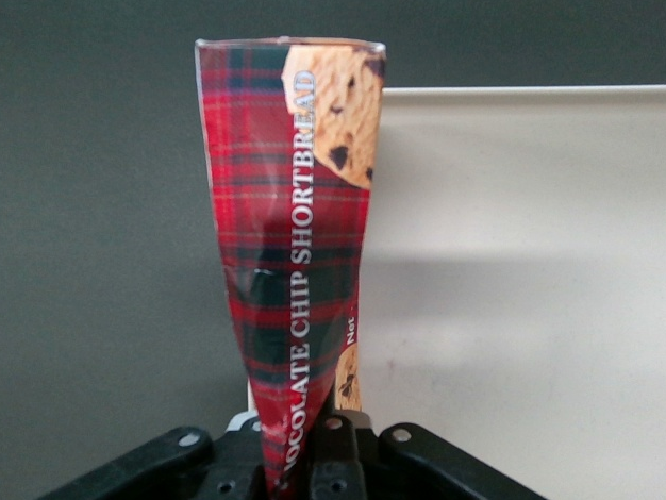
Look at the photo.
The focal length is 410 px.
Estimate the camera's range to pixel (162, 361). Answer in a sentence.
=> It's roughly 0.213 meters from the lens.
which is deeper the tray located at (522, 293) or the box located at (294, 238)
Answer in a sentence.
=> The farther one is the tray.
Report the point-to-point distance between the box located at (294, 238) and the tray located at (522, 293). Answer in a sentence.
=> I get 0.159 meters.
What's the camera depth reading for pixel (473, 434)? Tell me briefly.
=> Roughly 0.207 meters.
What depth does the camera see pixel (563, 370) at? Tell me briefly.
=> Around 0.204 meters.
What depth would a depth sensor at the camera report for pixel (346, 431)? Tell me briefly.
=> Roughly 0.111 meters.
